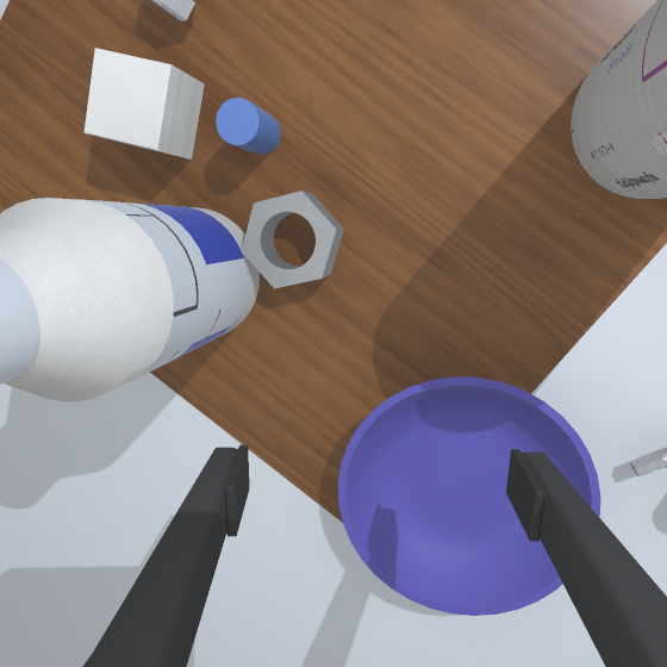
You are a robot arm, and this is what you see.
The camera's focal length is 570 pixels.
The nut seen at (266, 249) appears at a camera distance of 0.216 metres.
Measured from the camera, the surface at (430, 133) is 0.209 metres away.
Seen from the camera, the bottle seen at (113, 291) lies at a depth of 0.138 metres.
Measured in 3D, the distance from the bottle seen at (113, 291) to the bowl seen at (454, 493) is 0.155 metres.
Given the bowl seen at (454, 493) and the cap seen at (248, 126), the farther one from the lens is the bowl.
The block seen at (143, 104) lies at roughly 0.198 metres from the camera.
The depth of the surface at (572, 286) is 0.210 metres.
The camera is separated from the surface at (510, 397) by 0.203 metres.
